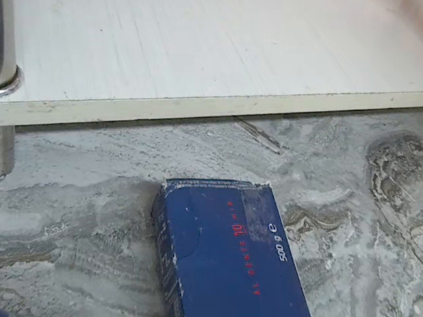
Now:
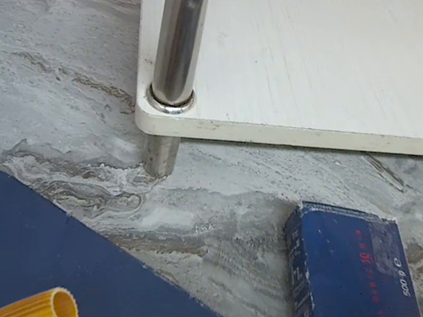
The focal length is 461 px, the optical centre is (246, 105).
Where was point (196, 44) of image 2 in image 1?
[5, 9]
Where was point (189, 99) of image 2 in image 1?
[13, 79]
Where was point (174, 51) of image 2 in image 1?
out of view
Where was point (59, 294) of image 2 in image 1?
out of view
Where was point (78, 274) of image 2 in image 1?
out of view
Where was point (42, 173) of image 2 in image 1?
out of view
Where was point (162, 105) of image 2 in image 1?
out of view
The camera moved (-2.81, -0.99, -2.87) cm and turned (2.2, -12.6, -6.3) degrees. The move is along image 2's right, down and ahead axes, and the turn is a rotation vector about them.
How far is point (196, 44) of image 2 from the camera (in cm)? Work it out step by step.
Same point in image 1: (5, 9)
Lens distortion: small, but non-square pixels can throw off triangulation
Depth by eye ≈ 25.9 cm
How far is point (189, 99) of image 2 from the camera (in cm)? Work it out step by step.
Same point in image 1: (13, 79)
Lens distortion: small
Without the rotation = (13, 79) rotated by (-2.2, 12.6, 6.3) degrees = (132, 80)
Shift in x = 132 − 189 = -57 px
Pixels from centre = 132 − 246 = -114 px
Depth = (focal length × move right − pixels from centre × move ahead) / shift = (461 × (-2.81) − (-114) × (-2.87)) / (-57) = (-1295.41 − 327.18) / (-57) = -1622.59 / (-57) = 28.5 cm
